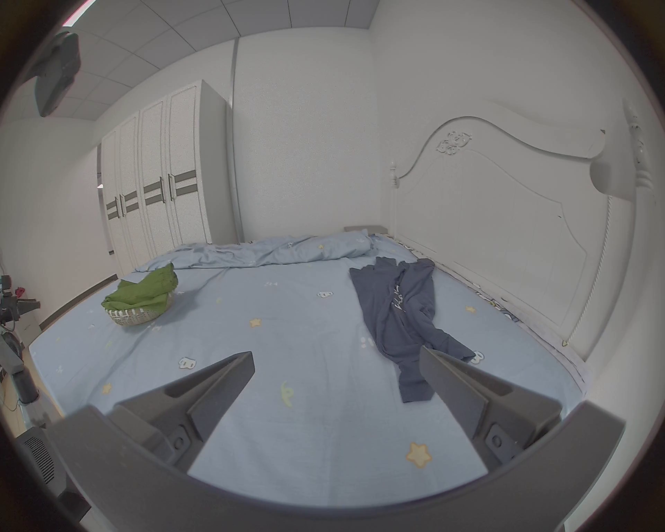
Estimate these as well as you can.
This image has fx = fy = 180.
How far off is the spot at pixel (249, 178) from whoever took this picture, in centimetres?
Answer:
It's 166.8 centimetres away.
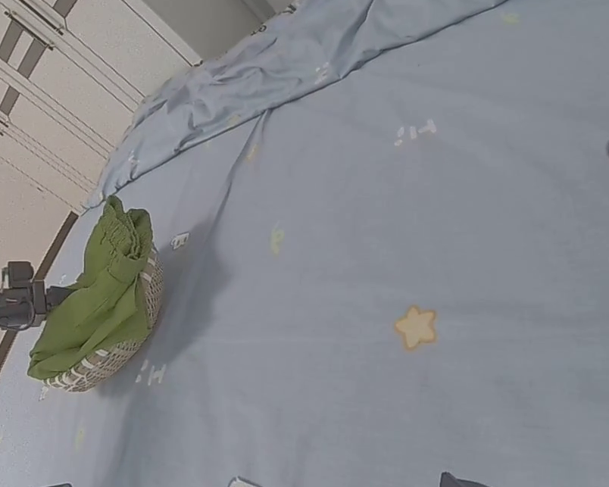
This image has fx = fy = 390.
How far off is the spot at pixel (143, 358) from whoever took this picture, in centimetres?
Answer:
It's 49.2 centimetres away.
